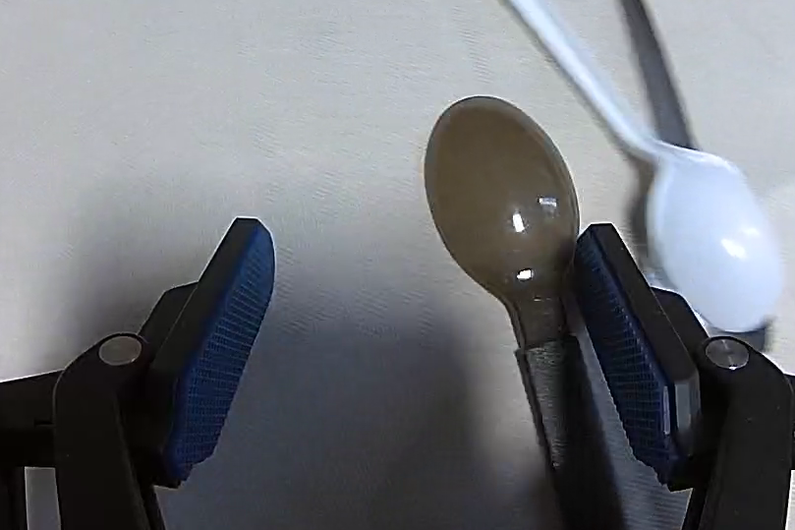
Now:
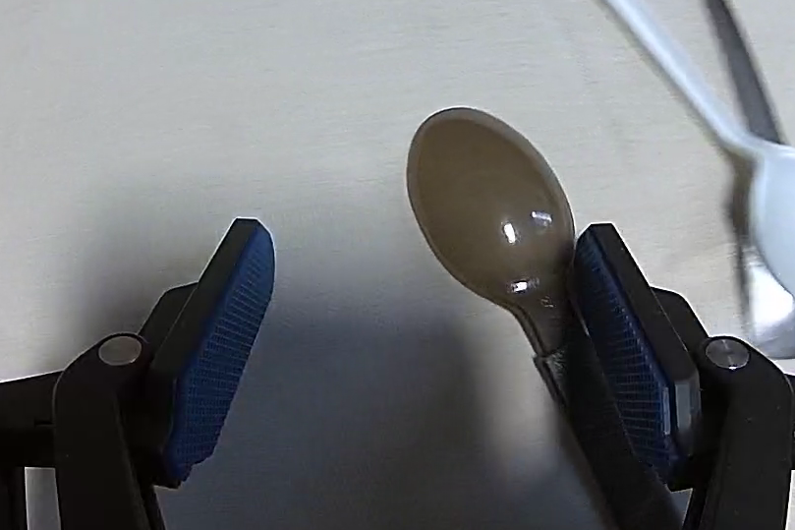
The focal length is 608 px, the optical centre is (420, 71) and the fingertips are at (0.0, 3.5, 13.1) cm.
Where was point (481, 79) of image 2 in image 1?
[374, 83]
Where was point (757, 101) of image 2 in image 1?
[667, 103]
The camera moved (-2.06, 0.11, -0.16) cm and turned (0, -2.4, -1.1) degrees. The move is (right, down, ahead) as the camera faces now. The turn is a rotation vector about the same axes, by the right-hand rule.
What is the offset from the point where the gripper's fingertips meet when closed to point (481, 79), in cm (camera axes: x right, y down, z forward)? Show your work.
Same point in image 1: (374, 83)
Lens distortion: small
Without the rotation = (374, 83) rotated by (0, 2.4, 1.1) degrees = (399, 82)
Parallax in x = 399 - 481 = -82 px
Pixels from centre = 399 - 420 = -21 px
Depth = (focal length * move right - pixels from centre * move ahead) / parallax = (608 * (-2.06) - (-21) * (-0.16)) / (-82) = (-1252.48 - 3.36) / (-82) = -1255.84 / (-82) = 15.3 cm
Right of the camera = (x - centre x) * depth / focal length = (481 - 420) * 15.3 / 608 = 1.5 cm
Down from the camera = (y - centre y) * depth / focal length = (79 - 71) * 15.3 / 608 = 0.2 cm
From the fingertips = (right, down, depth) - fingertips = (1.5, 0.2, 15.3) - (0.0, 3.5, 13.1) = (1.5, -3.3, 2.2) cm
Would the fingertips close on that exact spot? no
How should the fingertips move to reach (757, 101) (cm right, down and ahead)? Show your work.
Same point in image 1: (667, 103)
Lens distortion: too large to triangulate
Depth by eye ~ 14.8 cm
Right of the camera ~ 9.2 cm
Down from the camera ~ 0.8 cm
From the fingertips = (right, down, depth) - fingertips = (9.2, 0.8, 14.8) - (0.0, 3.5, 13.1) = (9.2, -2.7, 1.7) cm
Would the fingertips close on that exact spot? no
